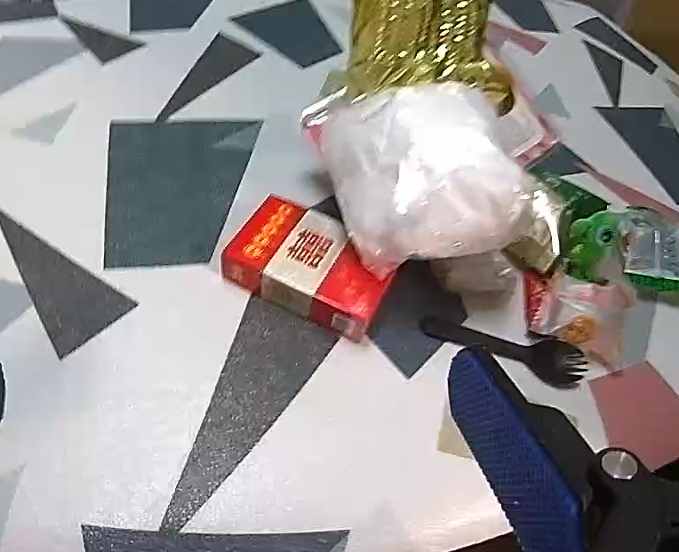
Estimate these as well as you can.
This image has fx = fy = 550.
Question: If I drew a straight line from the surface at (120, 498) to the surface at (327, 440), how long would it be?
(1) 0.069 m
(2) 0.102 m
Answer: (2)

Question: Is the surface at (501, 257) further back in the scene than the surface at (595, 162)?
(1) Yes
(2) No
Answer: (2)

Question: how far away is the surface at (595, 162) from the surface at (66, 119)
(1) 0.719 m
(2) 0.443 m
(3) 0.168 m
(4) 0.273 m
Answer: (2)

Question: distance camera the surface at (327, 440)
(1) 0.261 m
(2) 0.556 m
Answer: (1)

